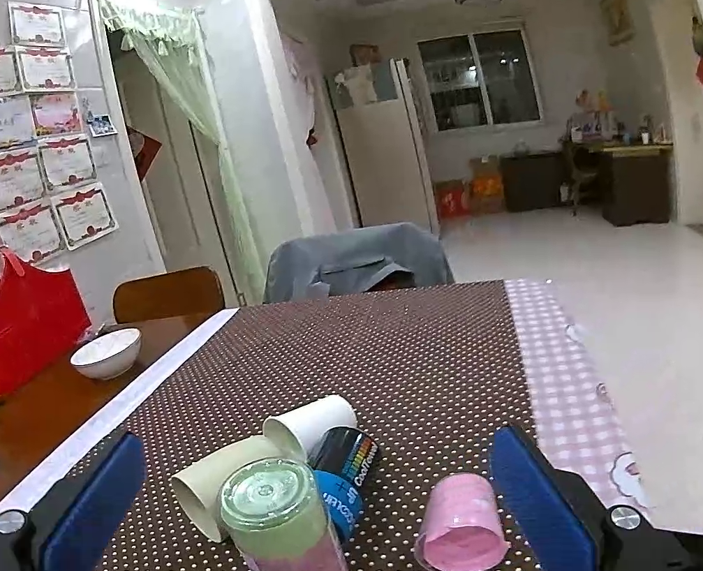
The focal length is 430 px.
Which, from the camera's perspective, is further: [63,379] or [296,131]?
[296,131]

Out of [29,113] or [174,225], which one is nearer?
[29,113]

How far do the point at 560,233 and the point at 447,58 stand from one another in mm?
2474

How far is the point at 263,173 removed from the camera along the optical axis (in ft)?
8.20

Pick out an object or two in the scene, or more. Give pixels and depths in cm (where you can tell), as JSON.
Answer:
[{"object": "green paper cup", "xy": [211, 484]}, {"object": "clear cup", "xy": [290, 547]}, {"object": "table", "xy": [412, 358], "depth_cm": 62.6}]

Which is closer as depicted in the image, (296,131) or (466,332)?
(466,332)

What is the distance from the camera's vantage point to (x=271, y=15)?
7.546ft

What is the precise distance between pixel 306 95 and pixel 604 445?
306.0cm

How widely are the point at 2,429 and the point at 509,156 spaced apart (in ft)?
15.89

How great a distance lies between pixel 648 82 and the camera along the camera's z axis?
117.40 inches

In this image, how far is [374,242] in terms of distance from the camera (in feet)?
3.77

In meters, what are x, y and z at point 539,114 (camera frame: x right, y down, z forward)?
(2.212, -2.002, 4.439)

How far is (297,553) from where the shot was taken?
0.23m

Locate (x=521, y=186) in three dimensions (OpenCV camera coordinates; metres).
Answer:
(1.875, -1.093, 4.410)

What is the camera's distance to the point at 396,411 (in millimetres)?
509

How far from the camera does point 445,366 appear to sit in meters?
0.58

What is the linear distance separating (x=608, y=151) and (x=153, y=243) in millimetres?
3623

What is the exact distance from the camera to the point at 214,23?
222.5cm
